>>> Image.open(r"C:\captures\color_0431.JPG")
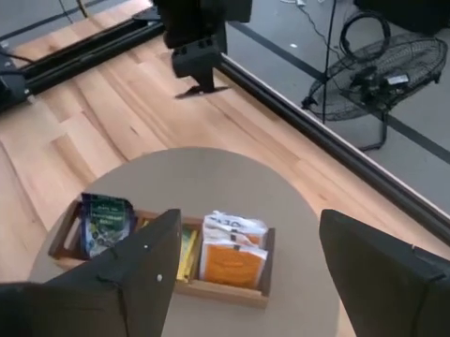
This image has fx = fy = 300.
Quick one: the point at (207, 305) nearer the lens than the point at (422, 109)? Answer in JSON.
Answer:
{"value": true}
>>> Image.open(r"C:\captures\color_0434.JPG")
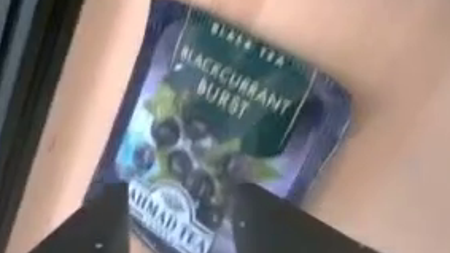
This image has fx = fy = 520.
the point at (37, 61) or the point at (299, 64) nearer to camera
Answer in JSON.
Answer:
{"value": "point at (299, 64)"}
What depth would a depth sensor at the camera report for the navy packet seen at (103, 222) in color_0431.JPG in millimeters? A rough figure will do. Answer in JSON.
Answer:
{"value_mm": 358}
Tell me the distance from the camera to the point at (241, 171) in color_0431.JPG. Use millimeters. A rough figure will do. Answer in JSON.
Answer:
{"value_mm": 451}
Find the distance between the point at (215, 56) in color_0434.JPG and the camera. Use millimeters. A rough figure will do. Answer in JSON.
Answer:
{"value_mm": 143}
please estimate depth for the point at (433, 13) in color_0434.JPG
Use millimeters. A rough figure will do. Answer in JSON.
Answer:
{"value_mm": 118}
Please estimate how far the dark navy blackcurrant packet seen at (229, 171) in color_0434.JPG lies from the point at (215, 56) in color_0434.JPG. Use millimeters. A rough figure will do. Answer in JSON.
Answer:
{"value_mm": 32}
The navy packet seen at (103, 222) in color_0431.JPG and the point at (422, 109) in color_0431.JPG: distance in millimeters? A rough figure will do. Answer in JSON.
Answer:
{"value_mm": 1822}
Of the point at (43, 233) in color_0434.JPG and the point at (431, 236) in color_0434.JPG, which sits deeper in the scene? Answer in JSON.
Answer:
{"value": "point at (43, 233) in color_0434.JPG"}
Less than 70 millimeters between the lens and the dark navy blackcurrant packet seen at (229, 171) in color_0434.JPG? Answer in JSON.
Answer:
{"value": false}
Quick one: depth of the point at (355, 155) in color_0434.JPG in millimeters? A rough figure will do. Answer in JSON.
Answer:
{"value_mm": 129}
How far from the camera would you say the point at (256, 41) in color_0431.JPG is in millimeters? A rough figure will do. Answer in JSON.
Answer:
{"value_mm": 2074}
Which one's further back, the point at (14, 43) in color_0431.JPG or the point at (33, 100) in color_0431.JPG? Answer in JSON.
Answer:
{"value": "point at (14, 43) in color_0431.JPG"}
